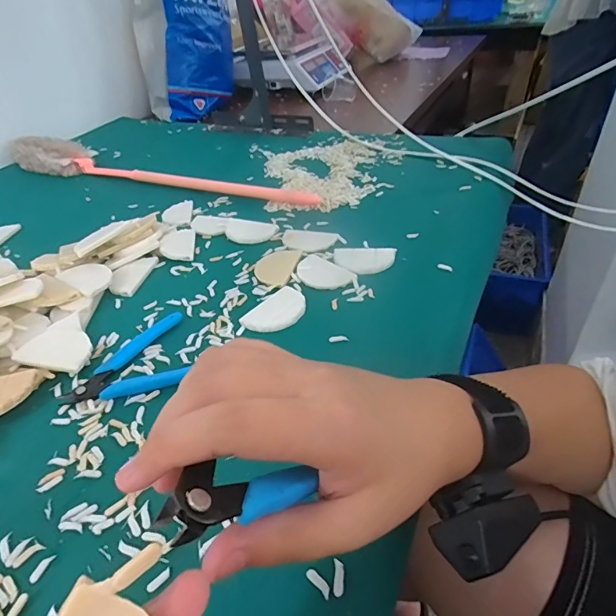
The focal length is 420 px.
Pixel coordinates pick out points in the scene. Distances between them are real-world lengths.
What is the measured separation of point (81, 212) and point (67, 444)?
450 millimetres

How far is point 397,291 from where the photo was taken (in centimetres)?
41.9

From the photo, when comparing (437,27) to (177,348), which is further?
(437,27)

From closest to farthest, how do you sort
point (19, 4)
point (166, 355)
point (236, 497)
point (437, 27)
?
1. point (236, 497)
2. point (166, 355)
3. point (19, 4)
4. point (437, 27)

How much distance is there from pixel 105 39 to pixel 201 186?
607 mm

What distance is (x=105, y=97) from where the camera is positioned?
39.49 inches

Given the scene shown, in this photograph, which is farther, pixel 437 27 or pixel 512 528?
pixel 437 27

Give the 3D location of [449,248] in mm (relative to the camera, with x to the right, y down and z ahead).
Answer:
(165, -70, 490)

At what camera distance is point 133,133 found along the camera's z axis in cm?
94.0

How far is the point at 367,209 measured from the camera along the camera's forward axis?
57.2 centimetres

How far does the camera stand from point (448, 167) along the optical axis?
0.64 m

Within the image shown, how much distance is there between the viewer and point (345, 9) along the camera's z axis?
4.458 ft

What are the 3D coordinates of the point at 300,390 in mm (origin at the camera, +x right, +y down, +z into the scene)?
(-3, 33, 166)

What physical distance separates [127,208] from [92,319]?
0.27 metres

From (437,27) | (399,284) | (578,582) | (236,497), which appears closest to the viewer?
(236,497)

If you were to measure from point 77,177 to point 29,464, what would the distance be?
608mm

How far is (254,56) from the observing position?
0.79 metres

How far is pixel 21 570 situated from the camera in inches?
9.73

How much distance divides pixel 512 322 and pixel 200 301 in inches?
40.55

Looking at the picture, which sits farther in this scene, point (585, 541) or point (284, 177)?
point (284, 177)

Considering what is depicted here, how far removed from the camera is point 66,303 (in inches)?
17.20

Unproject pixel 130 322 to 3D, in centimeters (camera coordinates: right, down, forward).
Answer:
(-17.9, 1.4, 42.4)

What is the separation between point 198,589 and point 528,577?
258 millimetres
